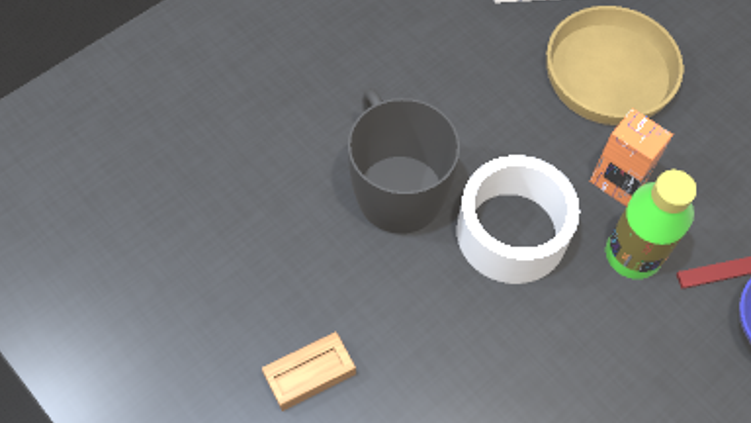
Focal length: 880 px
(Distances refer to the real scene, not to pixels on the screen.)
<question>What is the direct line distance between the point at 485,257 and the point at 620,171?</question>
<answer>Approx. 14.0 cm</answer>
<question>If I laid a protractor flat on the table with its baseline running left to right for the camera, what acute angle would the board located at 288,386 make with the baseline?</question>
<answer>Approx. 28 deg</answer>
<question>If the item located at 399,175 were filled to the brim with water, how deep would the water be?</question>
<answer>Approx. 7.6 cm</answer>
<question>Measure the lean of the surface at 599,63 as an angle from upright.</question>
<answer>Approx. 90 deg</answer>
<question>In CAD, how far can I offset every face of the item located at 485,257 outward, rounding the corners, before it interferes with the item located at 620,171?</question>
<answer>Approx. 4.1 cm</answer>
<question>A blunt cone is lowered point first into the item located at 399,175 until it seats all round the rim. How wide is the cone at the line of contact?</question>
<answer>Approx. 8.4 cm</answer>
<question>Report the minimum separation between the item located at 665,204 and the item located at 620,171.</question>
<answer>Approx. 2.0 cm</answer>
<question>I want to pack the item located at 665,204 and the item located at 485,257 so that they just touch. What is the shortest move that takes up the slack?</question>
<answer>Approx. 3.4 cm</answer>
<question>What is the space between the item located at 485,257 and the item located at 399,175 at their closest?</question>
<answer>Approx. 1.1 cm</answer>
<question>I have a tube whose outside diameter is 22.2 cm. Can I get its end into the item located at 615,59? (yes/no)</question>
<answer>No</answer>
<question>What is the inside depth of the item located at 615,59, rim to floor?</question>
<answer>Approx. 1.8 cm</answer>
